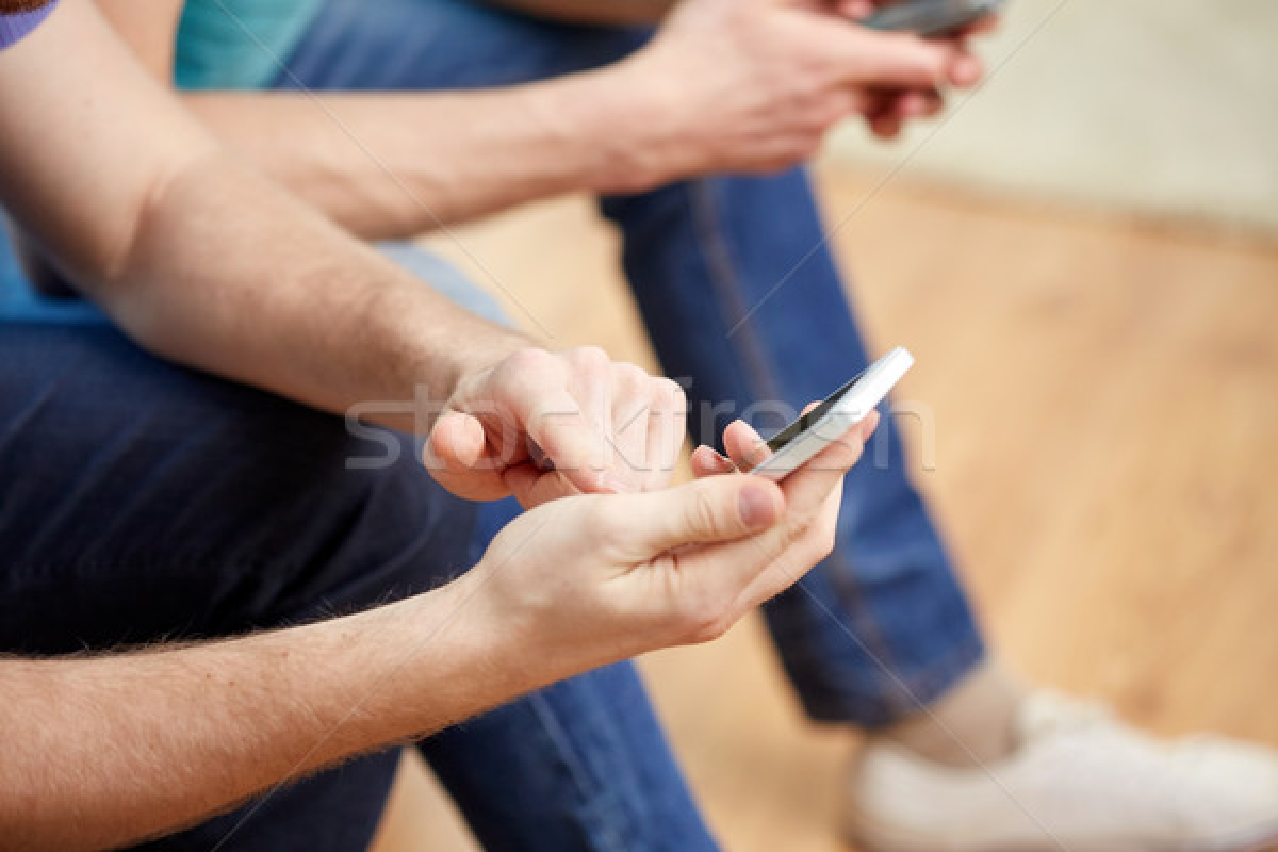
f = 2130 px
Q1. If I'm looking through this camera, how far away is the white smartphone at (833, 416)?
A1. 914 mm

